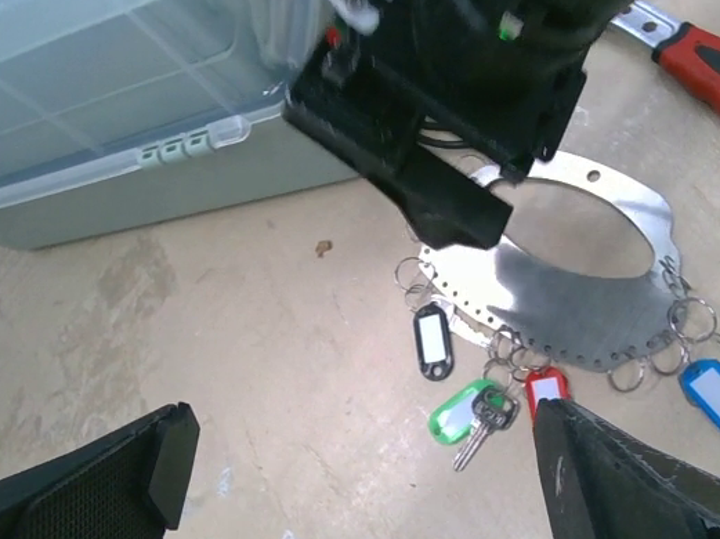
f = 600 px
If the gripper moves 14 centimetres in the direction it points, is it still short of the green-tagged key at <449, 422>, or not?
nope
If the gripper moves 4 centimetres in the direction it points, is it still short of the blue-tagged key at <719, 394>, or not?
yep
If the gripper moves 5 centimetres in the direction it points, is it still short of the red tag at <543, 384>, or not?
yep
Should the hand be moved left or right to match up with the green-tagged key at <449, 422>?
right
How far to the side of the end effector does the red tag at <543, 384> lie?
right 8.9 centimetres
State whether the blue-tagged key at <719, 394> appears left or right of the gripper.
right
